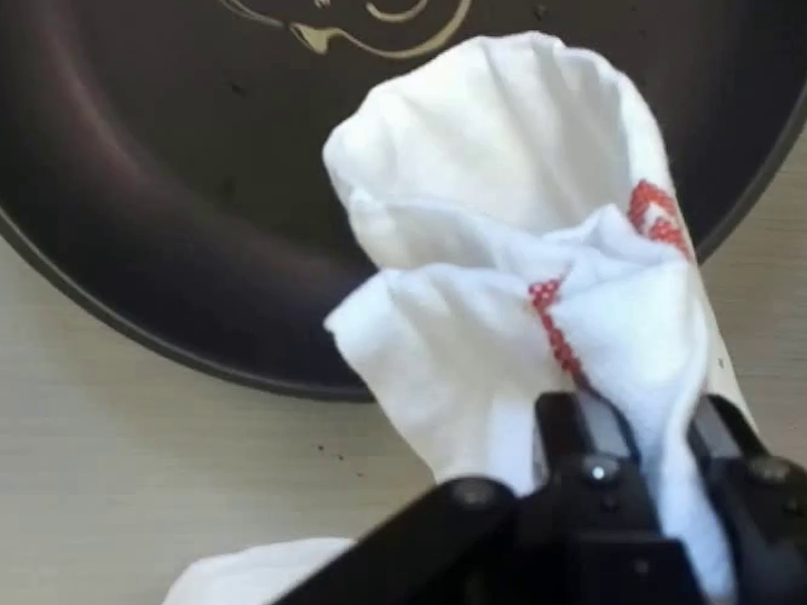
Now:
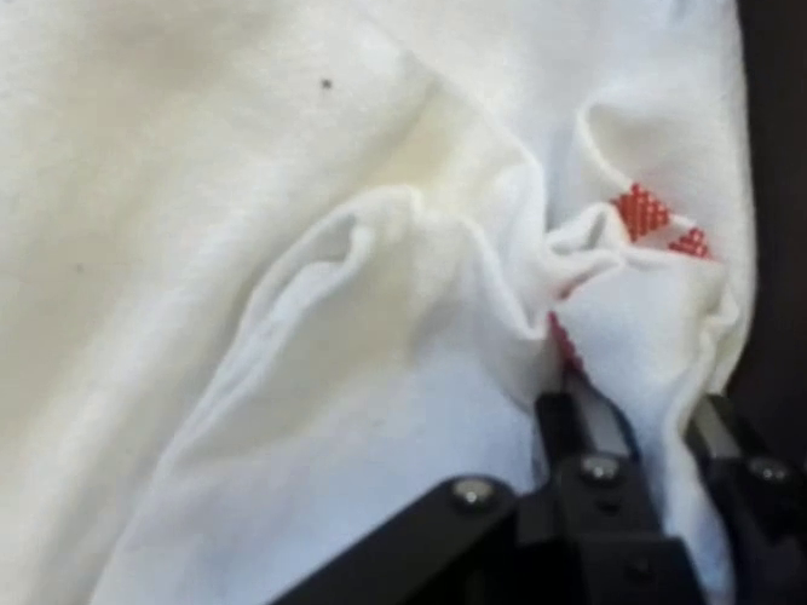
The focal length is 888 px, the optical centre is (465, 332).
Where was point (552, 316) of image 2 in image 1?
moved
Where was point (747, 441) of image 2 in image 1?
on the gripper
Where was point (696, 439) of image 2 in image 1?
on the gripper
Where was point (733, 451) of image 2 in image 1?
on the gripper
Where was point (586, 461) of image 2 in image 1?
on the gripper
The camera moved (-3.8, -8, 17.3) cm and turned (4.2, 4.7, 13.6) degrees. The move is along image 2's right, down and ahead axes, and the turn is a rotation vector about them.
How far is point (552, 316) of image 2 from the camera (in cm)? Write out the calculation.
Match in image 1: it moved, so can't triangulate
Estimated depth: about 16.6 cm
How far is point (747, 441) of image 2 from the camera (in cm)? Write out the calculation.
Match in image 1: it moves with the camera, so can't triangulate
Estimated depth: about 14.3 cm
